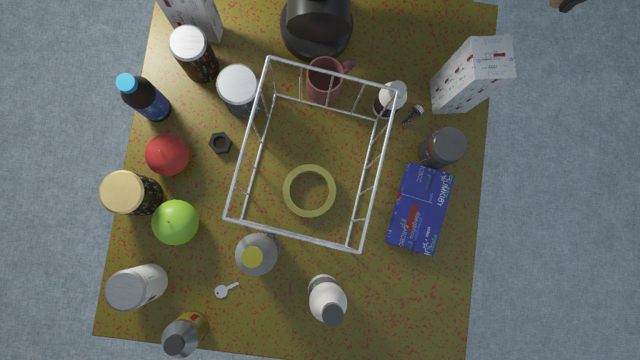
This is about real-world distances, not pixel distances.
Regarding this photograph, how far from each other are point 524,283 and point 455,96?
1318mm

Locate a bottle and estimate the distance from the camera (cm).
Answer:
(386, 96), 76.2 cm

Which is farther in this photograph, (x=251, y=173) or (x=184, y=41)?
(x=251, y=173)

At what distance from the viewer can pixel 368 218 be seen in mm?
636

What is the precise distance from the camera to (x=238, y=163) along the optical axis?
2.083 feet

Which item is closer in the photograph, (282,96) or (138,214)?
(138,214)

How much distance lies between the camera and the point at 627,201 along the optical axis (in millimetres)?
1822

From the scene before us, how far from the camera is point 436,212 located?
80.1 centimetres

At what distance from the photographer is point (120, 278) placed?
0.68m

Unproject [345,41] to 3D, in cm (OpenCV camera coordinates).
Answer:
(4.9, -26.9, 83.1)

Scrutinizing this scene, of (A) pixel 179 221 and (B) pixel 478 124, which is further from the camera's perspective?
(B) pixel 478 124

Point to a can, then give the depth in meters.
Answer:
[193,53], 0.725 meters

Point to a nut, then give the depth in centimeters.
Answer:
(216,138), 81.9 centimeters

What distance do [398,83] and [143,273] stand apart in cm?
53.7

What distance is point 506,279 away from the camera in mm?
1760

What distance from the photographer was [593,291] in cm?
177.3

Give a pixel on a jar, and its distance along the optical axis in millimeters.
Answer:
[443,148], 750 millimeters

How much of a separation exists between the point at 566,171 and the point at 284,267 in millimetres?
1519

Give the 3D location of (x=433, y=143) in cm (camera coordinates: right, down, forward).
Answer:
(20.0, -6.4, 75.4)

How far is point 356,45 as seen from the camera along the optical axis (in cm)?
86.8

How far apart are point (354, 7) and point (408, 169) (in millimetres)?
355
